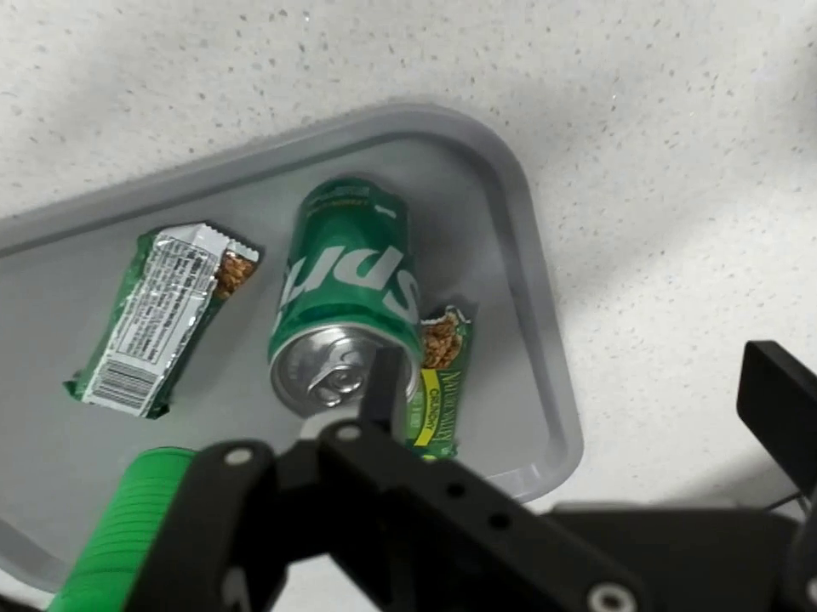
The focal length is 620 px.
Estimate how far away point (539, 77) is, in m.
0.272
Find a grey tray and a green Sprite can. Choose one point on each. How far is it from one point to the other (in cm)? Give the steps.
Grey tray: at (21, 453), depth ≈ 38.6 cm
Green Sprite can: at (346, 308), depth ≈ 21.3 cm
Offset in the image plane ≈ 25.0 cm
Depth offset = 38.6 - 21.3 = 17.3 cm
Distance = sqrt(offset in the image plane^2 + depth offset^2) = sqrt(25.0^2 + 17.3^2) = 30.4 cm
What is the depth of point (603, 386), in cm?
40.2
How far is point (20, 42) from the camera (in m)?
0.244
